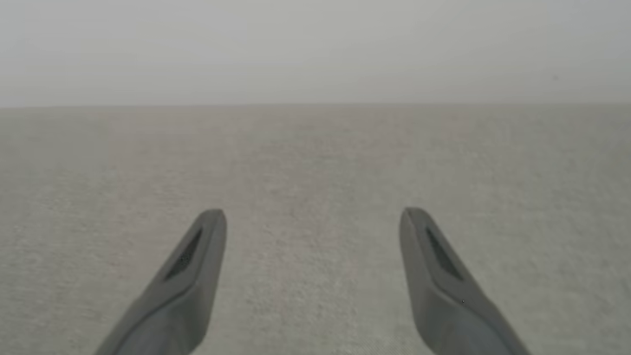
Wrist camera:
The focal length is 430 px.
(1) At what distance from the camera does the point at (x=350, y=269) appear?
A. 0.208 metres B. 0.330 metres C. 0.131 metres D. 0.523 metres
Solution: A. 0.208 metres
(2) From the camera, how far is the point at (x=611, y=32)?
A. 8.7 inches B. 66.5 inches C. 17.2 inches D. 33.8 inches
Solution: C. 17.2 inches
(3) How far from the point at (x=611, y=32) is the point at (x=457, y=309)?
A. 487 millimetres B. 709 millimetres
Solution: A. 487 millimetres
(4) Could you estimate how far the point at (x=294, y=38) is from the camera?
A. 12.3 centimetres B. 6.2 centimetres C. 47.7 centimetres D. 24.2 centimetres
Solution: C. 47.7 centimetres
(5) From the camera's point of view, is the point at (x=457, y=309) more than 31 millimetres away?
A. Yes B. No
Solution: A. Yes
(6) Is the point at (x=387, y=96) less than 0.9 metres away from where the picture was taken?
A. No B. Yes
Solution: B. Yes
